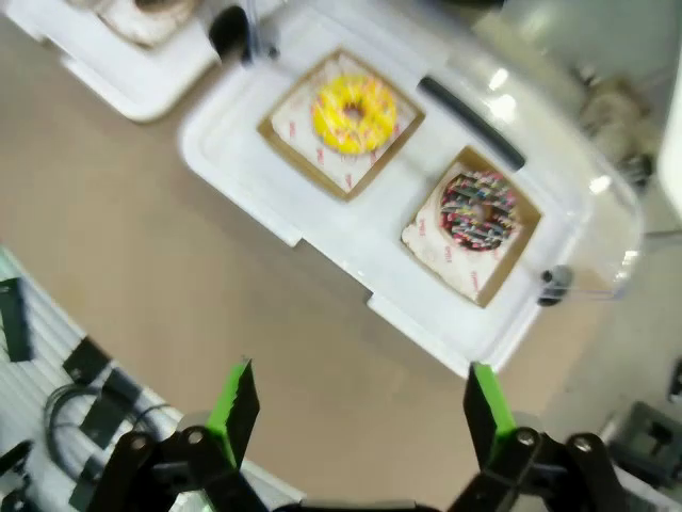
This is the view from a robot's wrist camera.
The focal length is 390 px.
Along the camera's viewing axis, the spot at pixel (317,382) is 42.8cm out.
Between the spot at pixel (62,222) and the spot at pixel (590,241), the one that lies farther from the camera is the spot at pixel (590,241).
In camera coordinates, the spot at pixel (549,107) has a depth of 44.2cm.
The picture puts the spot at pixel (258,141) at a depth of 40.7cm.
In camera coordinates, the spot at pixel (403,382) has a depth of 44.0cm.
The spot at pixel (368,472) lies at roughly 43.6cm from the camera.
